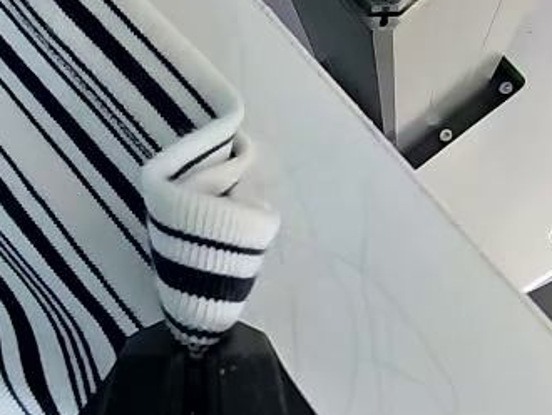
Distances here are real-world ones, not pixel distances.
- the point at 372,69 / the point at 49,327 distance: 247 mm
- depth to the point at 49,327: 96 mm
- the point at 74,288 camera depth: 96 mm
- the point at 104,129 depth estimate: 97 mm
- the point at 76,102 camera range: 98 mm
